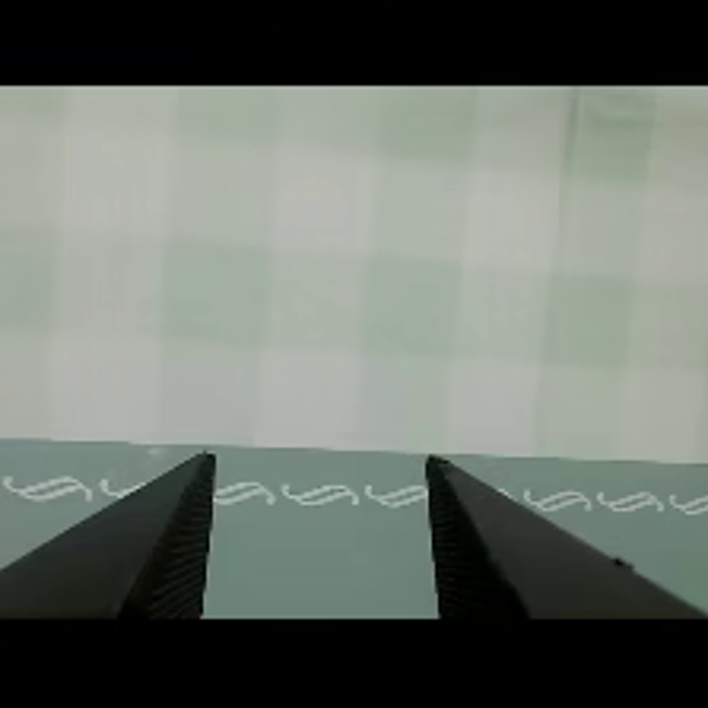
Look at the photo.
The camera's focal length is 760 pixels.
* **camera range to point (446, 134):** 12.1 in.
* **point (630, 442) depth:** 13.2 in.
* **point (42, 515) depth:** 11.1 in.
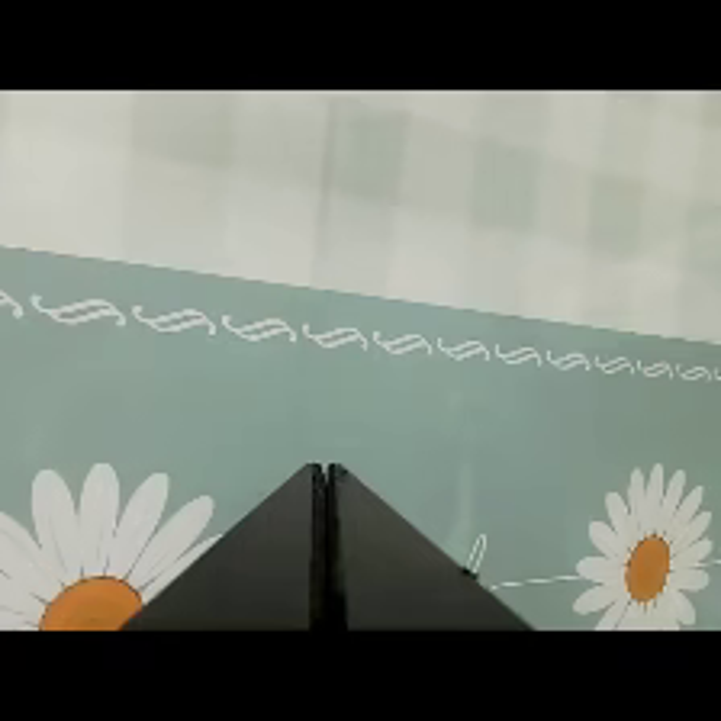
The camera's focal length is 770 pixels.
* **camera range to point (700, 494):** 17.9 in.
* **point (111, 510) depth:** 10.8 in.
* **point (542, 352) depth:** 15.0 in.
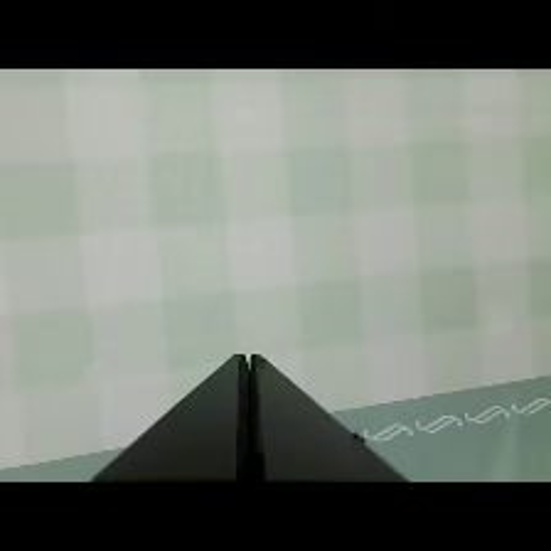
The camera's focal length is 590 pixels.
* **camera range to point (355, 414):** 14.0 in.
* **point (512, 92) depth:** 14.7 in.
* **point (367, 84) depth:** 13.7 in.
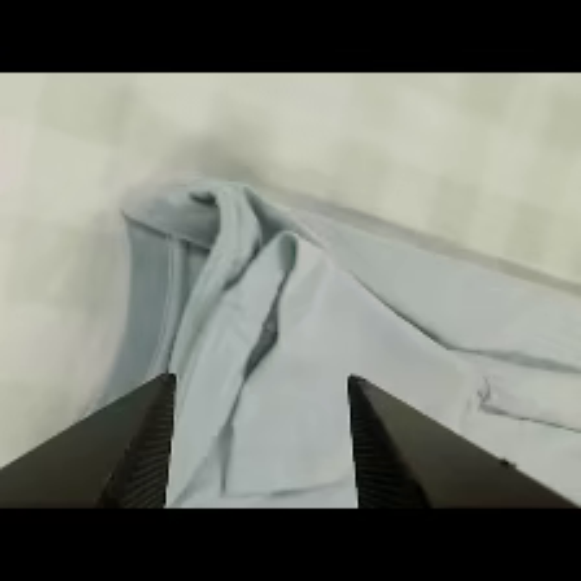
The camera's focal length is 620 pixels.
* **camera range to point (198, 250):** 12.2 in.
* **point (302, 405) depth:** 14.4 in.
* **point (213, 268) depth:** 12.3 in.
